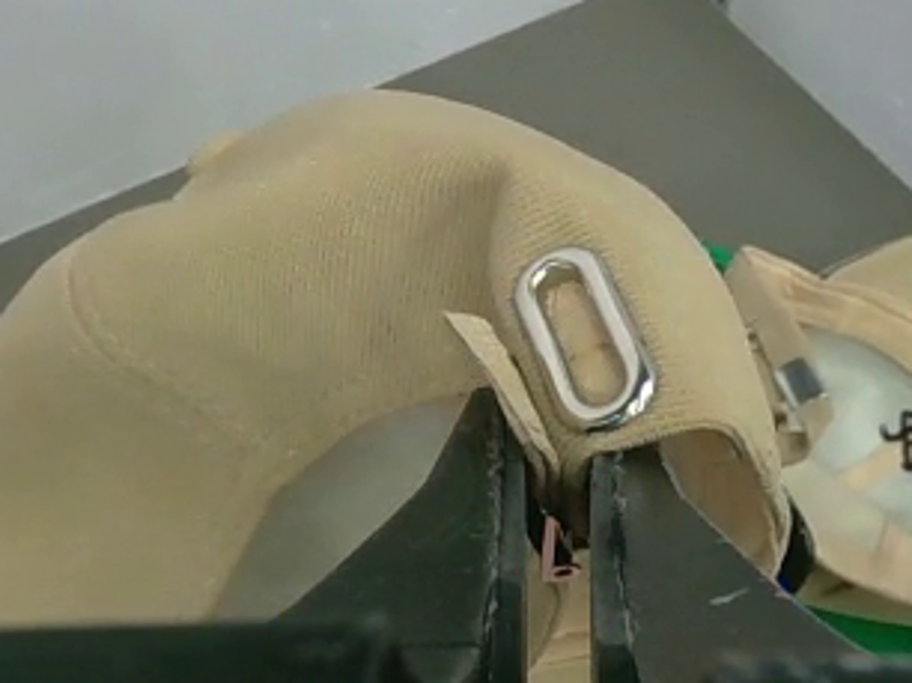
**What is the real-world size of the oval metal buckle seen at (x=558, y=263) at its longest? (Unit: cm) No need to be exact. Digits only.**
2

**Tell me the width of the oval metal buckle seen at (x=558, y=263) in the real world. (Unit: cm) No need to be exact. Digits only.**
1

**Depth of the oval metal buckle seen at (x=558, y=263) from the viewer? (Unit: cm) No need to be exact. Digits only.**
12

